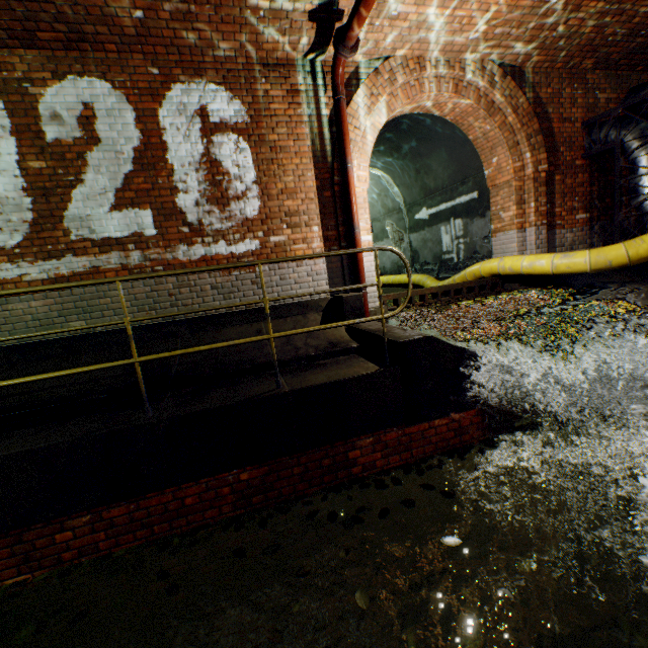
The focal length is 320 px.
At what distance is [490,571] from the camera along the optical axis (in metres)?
4.41

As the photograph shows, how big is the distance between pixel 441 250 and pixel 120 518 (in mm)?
9913

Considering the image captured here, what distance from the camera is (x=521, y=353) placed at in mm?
4000

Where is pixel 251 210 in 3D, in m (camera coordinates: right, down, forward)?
(-1.16, -1.82, 5.18)

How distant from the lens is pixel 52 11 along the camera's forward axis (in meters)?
3.85

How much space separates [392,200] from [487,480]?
33.2 ft

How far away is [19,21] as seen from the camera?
3885mm

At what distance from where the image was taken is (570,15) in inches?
206

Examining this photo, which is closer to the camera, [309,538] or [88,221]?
[309,538]

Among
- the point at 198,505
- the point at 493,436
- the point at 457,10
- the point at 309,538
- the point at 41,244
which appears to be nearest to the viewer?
the point at 198,505

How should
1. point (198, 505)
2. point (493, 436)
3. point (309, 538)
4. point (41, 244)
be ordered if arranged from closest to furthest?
point (198, 505)
point (309, 538)
point (493, 436)
point (41, 244)

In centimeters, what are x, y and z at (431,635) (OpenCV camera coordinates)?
(142, 409, 426)

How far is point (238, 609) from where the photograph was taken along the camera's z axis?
3480 mm

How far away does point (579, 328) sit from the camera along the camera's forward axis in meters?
4.95

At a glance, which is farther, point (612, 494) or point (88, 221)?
point (612, 494)

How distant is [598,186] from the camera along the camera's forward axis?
277 inches

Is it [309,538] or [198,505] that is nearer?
[198,505]

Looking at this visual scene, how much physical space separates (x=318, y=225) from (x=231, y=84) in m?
2.41

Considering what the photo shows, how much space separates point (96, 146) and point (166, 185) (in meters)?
0.98

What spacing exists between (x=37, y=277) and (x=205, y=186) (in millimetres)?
2651

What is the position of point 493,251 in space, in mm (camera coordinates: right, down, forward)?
(3811, -1627, 7281)

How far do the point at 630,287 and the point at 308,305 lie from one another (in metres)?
5.25

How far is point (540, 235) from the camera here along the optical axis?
21.8 ft
